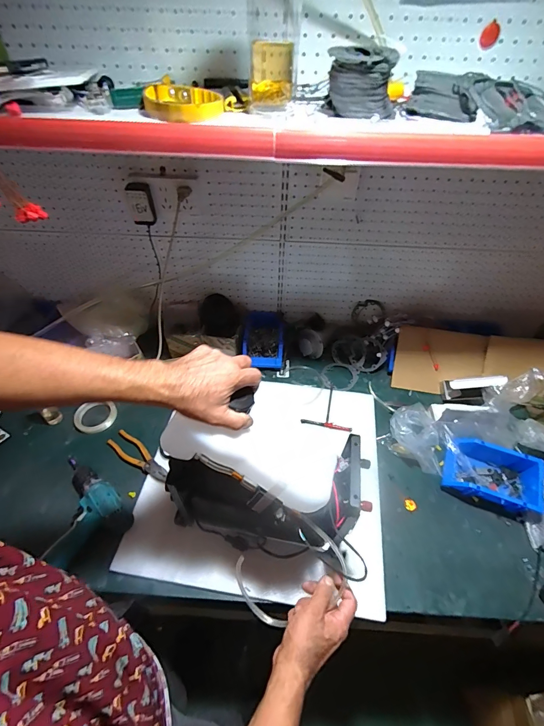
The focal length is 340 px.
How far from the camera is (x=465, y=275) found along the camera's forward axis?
0.944m

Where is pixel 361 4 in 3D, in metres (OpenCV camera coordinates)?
(0.153, -0.613, 0.580)

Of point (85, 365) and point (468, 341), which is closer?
point (85, 365)

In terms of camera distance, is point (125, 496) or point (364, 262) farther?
point (364, 262)

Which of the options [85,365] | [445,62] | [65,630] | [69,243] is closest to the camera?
[65,630]

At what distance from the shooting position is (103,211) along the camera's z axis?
32.73 inches

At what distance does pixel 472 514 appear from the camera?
29.71 inches

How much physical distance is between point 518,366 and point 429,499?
1.458 ft

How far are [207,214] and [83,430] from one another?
2.027 ft

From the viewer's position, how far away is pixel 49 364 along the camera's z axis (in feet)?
1.181

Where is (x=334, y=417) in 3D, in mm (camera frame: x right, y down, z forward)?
(164, 143, 886)

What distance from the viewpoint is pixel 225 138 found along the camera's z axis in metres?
0.467

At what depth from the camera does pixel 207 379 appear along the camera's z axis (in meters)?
0.437

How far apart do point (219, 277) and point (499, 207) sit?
0.726 metres

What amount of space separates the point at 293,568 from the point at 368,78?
2.667ft

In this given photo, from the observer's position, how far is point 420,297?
3.295 ft

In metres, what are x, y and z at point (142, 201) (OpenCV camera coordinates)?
(-0.284, -0.354, 0.745)

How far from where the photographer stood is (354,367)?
1007 millimetres

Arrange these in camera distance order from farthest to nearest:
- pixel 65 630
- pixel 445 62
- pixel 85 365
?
pixel 445 62 > pixel 85 365 > pixel 65 630

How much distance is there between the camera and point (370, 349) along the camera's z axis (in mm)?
1014

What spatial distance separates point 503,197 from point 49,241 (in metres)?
1.131

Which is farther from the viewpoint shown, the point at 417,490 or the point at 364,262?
the point at 364,262

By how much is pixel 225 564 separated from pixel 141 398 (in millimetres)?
454
